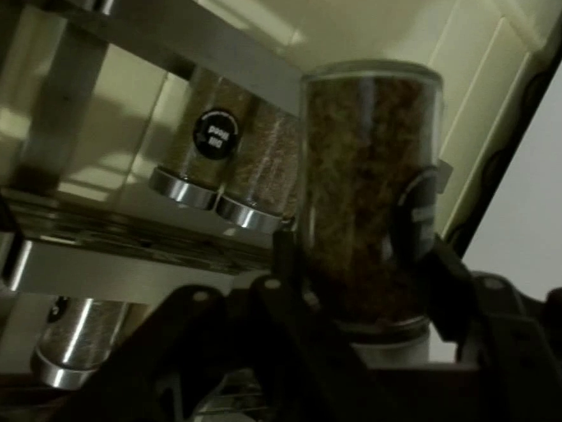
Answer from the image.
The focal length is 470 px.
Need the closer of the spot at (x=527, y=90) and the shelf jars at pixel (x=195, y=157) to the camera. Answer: the shelf jars at pixel (x=195, y=157)
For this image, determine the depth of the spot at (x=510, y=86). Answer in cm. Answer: 57.4 centimeters
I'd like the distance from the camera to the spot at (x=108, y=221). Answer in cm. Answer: 31.1 centimeters
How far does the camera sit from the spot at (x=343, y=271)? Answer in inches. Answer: 5.5 inches
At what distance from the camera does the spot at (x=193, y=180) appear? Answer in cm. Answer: 29.2 centimeters
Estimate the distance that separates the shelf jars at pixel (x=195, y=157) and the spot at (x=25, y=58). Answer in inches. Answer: 4.2 inches
